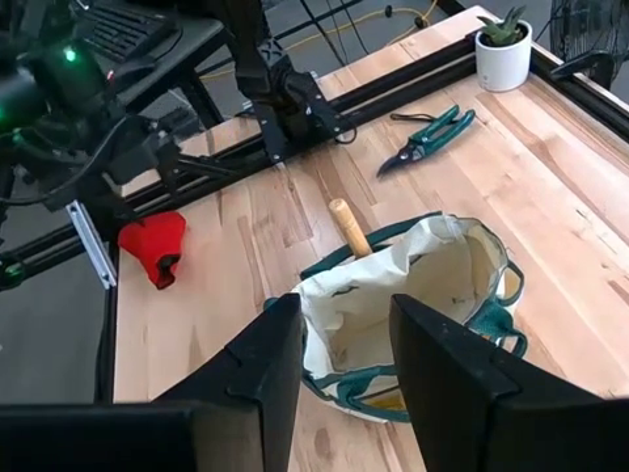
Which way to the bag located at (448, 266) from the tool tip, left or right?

The bag located at (448, 266)? right.

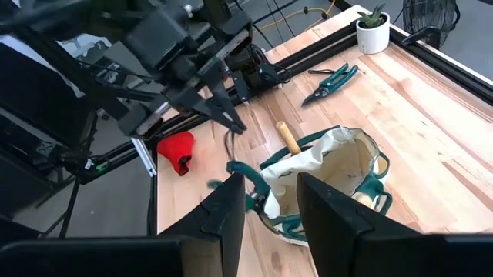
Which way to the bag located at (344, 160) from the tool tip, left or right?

The bag located at (344, 160)? right.

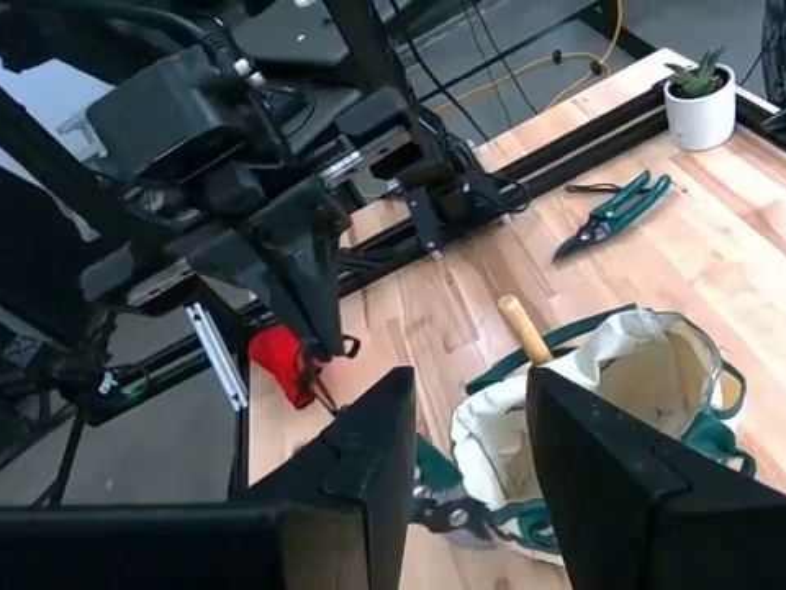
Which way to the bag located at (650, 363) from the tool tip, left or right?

The bag located at (650, 363)? right.

